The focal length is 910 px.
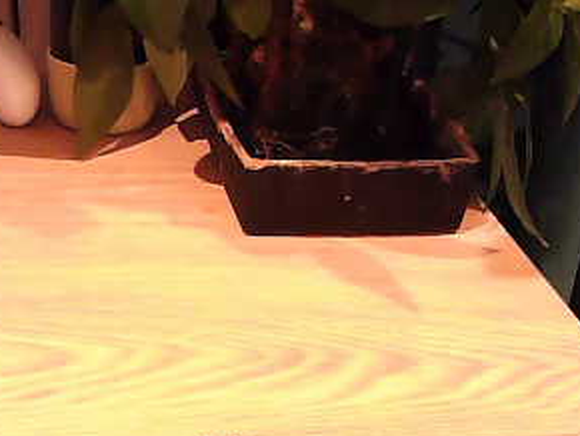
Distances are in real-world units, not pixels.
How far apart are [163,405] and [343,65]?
24.2cm

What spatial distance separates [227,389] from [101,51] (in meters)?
0.234

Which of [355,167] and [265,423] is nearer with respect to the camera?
[265,423]

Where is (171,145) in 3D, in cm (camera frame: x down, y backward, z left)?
(-4.5, -55.6, 7.3)

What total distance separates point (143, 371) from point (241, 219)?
132 millimetres

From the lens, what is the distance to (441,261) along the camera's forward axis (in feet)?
1.540

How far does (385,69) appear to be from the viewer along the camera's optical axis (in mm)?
523

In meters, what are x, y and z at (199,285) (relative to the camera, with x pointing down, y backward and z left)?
(0.031, -0.421, 0.042)

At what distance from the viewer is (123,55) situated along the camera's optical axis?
506 mm

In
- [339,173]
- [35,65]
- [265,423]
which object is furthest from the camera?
[35,65]

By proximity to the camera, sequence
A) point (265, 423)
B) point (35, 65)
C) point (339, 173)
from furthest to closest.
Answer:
point (35, 65) → point (339, 173) → point (265, 423)

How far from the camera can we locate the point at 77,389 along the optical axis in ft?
1.126

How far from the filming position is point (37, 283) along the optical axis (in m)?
0.404

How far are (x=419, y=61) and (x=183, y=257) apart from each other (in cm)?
18.3

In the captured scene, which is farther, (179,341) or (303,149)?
(303,149)

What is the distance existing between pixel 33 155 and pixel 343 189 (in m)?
0.185

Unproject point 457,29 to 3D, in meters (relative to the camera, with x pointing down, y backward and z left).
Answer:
(-0.100, -0.499, -0.087)

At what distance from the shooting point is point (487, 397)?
376mm

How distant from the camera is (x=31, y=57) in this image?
56.3cm

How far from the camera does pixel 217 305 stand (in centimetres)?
40.8

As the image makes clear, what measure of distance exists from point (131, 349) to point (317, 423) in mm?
83

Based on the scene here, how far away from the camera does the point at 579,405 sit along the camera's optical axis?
379 millimetres
